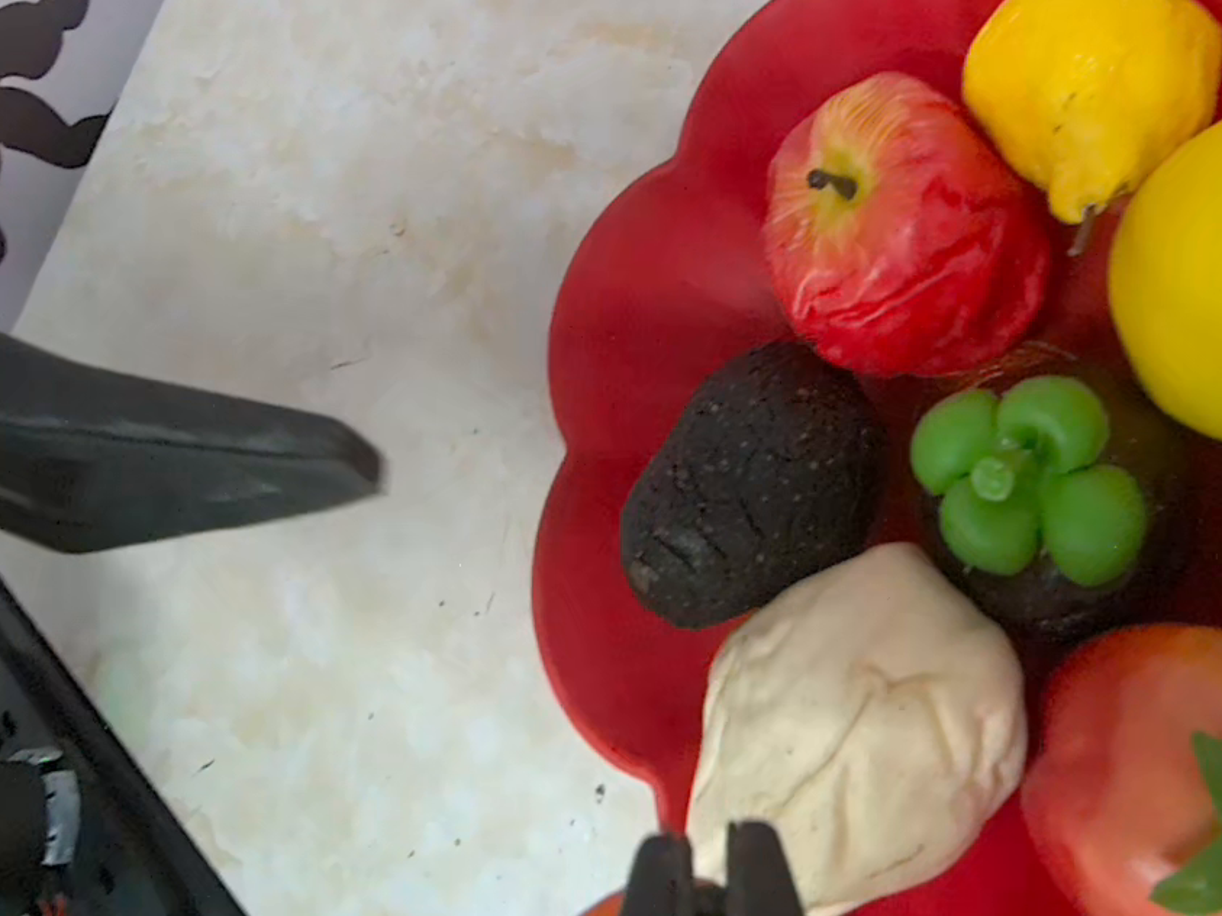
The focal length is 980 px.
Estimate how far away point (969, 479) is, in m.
0.21
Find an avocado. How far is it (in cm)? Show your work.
Pixel: (751, 487)
Opposite edges: (620, 554), (875, 412)
Apparent span = √((875 - 620)² + (554 - 412)²) = 292 px
True span ≈ 7.2 cm
Distance from the camera = focal length × true span / apparent span = 980 × 7.2 / 292 = 24.2 cm
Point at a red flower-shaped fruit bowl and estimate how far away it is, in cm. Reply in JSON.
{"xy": [667, 252], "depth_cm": 29.7}
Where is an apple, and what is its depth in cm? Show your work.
Pixel: (900, 222)
Opposite edges: (794, 330), (996, 154)
Apparent span = √((996 - 794)² + (330 - 154)²) = 268 px
True span ≈ 6.2 cm
Distance from the camera = focal length × true span / apparent span = 980 × 6.2 / 268 = 22.7 cm
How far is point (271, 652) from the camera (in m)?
0.40
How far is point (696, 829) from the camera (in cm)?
21.9
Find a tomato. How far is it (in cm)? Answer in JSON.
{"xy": [1177, 809], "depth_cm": 17.0}
